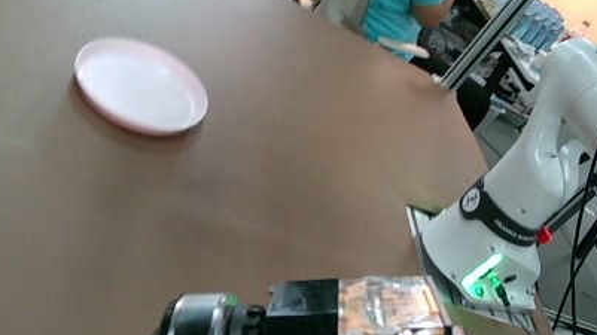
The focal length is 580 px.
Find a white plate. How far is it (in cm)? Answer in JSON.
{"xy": [137, 84], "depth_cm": 85.0}
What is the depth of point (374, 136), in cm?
116.1
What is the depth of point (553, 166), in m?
0.842
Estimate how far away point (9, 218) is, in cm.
57.8
